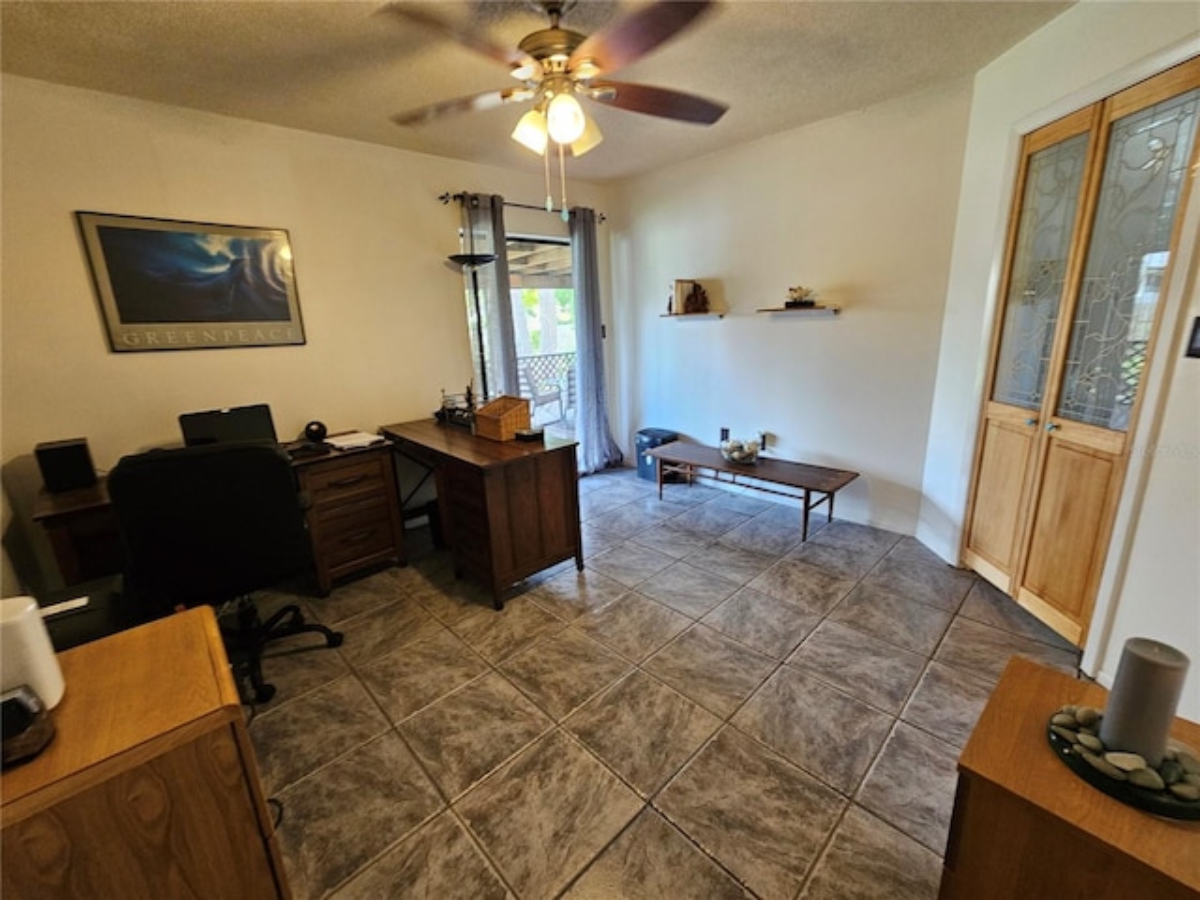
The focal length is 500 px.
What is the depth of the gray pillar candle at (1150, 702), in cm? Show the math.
Opposite edges: (1159, 641), (1129, 753)
True size ≈ 19.3 cm
Apparent size = √((1159 - 1129)² + (753 - 641)²) = 116 px
Depth = focal length × true size / apparent size = 500 × 19.3 / 116 = 83.2 cm
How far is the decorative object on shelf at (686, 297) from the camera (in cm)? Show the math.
Opposite edges: (667, 302), (710, 302)
True size ≈ 33.2 cm
Apparent size = 710 - 667 = 43 px
Depth = focal length × true size / apparent size = 500 × 33.2 / 43 = 386.0 cm
